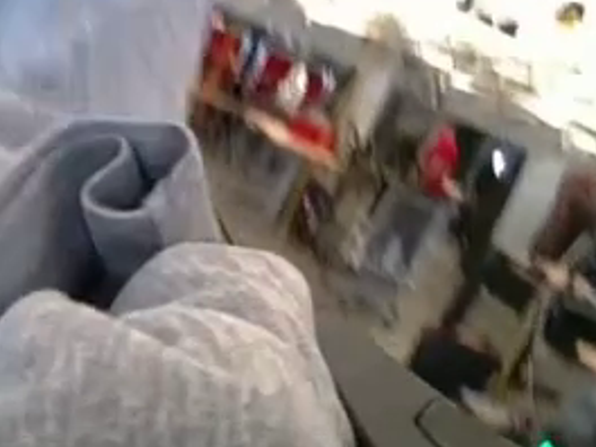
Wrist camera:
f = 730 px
What's the depth to the surface at x=443, y=287?
Options: 15.9 feet | 37.0 feet | 56.4 feet | 24.3 feet
15.9 feet
In this picture, how far from the camera is the surface at x=330, y=23?
Options: 28.4 feet | 47.9 feet | 16.8 feet
16.8 feet
What distance separates the surface at x=283, y=152 from the camera?
Options: 29.5 feet | 16.8 feet | 90.9 feet | 51.8 feet
16.8 feet
How far is the surface at x=366, y=287 from me, looking through this camera?
Options: 16.5 feet | 8.9 feet
16.5 feet
9 feet — is the surface at x=450, y=21 closer than that to the camera?
Options: No | Yes
No
Need depth of the surface at x=373, y=73 from the camera.
Options: 32.5 feet | 62.8 feet | 16.8 feet | 8.7 feet
16.8 feet
Estimate how far from the lens the surface at x=461, y=242 is.
Options: 63.6 feet | 31.8 feet | 8.0 feet | 15.9 feet
15.9 feet
